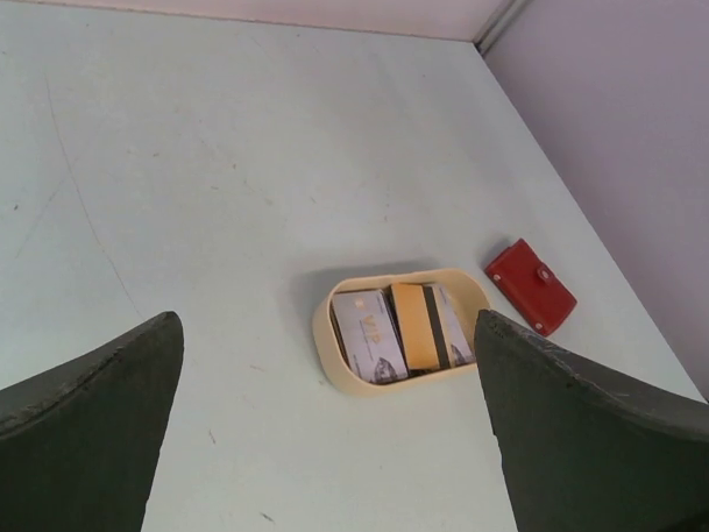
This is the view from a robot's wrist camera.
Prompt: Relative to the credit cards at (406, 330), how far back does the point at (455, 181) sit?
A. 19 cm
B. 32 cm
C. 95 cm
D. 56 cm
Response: A

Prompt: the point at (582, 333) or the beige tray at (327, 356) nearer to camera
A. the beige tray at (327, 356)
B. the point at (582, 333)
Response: A

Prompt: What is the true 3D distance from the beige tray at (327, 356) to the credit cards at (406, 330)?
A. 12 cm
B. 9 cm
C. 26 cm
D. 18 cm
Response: B

